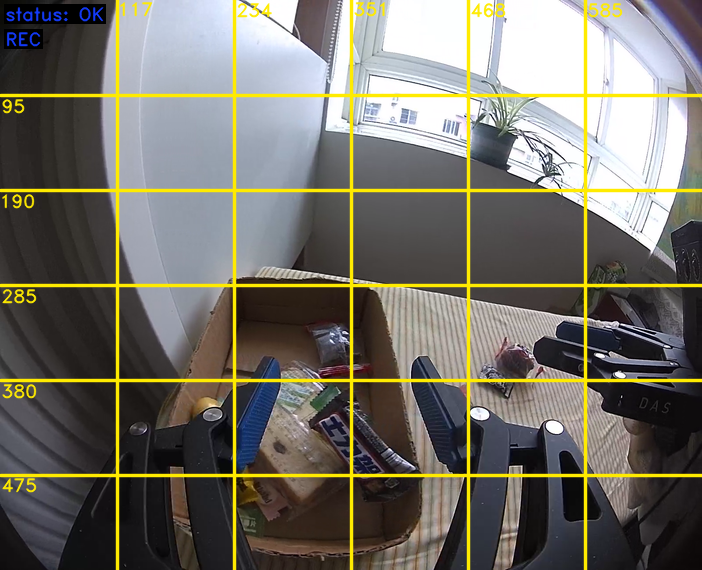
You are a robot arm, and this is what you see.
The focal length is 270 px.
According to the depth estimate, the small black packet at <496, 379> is 27.8 centimeters from the camera.
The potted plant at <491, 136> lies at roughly 58.9 centimeters from the camera.
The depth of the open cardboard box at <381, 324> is 26.6 centimeters.
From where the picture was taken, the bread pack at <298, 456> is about 16.4 centimeters away.
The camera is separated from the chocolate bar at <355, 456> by 15.2 centimeters.
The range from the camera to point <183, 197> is 19.6 centimeters.
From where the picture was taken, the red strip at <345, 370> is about 25.6 centimeters away.
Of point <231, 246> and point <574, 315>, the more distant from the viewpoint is point <574, 315>.
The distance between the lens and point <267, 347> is 28.8 centimeters.
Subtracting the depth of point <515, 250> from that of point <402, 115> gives 44.7 centimeters.
